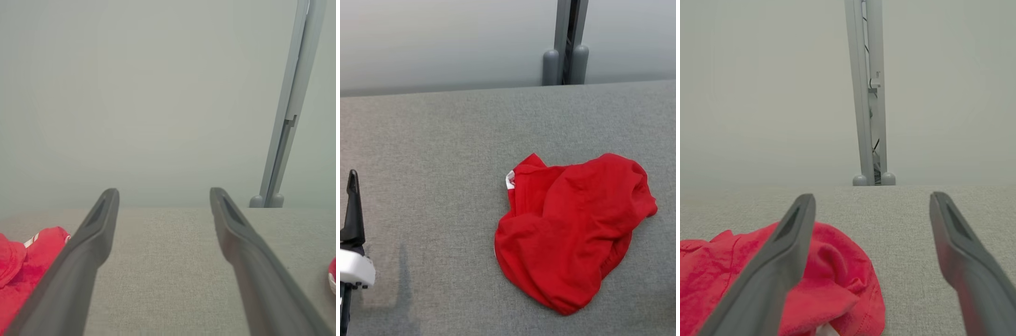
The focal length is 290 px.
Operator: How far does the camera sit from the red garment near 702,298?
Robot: 20.7cm
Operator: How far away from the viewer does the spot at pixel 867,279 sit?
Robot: 23.2cm
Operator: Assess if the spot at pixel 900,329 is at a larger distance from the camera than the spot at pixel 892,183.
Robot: no
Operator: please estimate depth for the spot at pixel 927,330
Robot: 22.0cm
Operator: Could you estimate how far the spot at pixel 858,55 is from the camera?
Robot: 65.2cm
